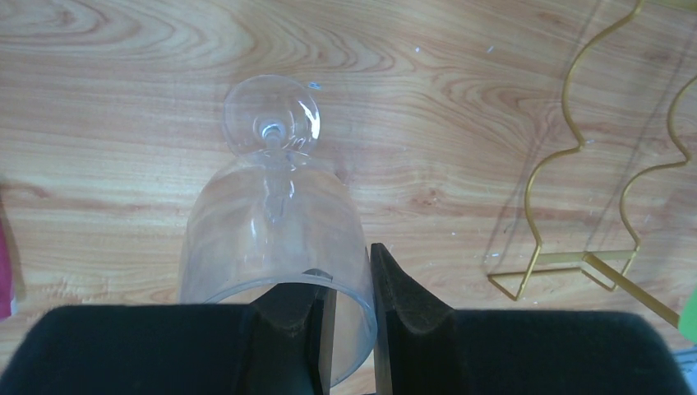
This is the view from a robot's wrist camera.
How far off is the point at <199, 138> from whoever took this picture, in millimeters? 249 millimeters
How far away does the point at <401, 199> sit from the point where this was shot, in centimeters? 32.4 centimeters
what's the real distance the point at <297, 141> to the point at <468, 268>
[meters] 0.243 meters
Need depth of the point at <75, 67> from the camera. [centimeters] 21.0 centimeters
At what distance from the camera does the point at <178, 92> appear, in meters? 0.232 meters
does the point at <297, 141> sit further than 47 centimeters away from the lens no
